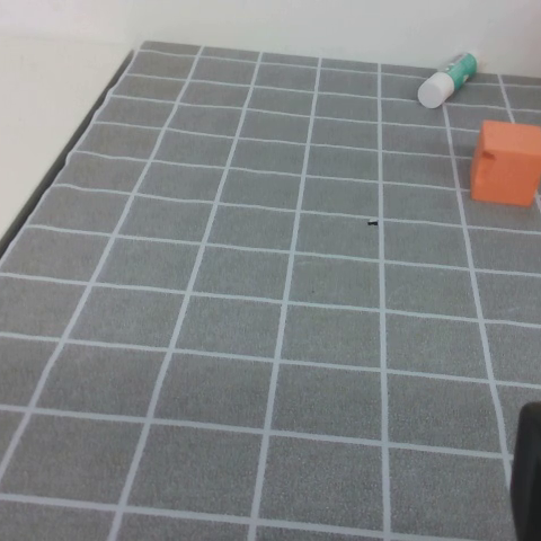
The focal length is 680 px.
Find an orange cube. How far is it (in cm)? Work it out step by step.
Position in the image: (512, 154)
Edge pixels: (504, 203), (514, 124)
Apparent span = sqrt((514 - 504)^2 + (203 - 124)^2) = 80 px
Real span ≈ 4.9 cm
Depth = focal length * real span / apparent span = 680 * 4.9 / 80 = 41.7 cm
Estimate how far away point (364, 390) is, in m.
0.31
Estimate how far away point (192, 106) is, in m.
0.51
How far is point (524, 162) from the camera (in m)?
0.41
